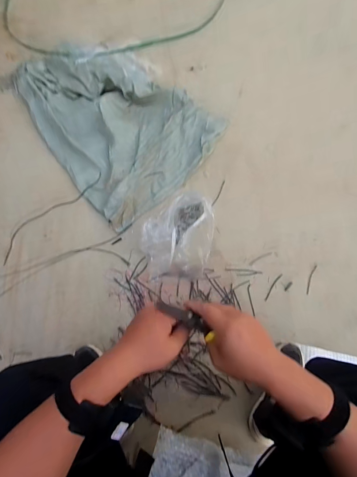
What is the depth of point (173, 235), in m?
0.808
